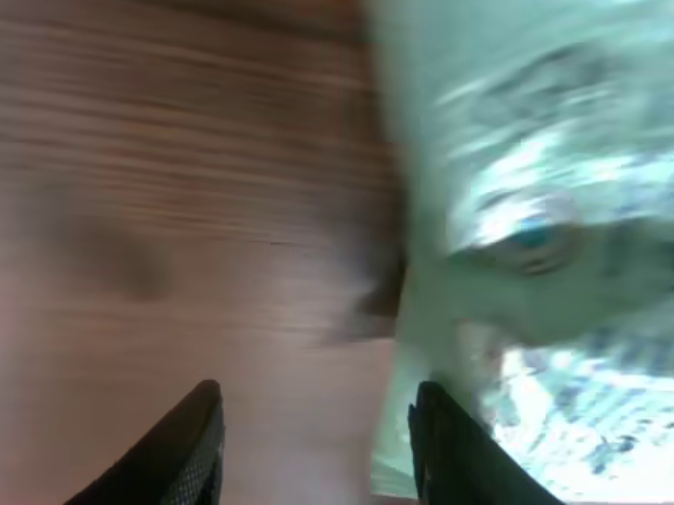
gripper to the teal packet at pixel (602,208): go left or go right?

right

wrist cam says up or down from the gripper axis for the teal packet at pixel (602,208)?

up

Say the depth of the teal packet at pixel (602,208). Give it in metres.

0.08

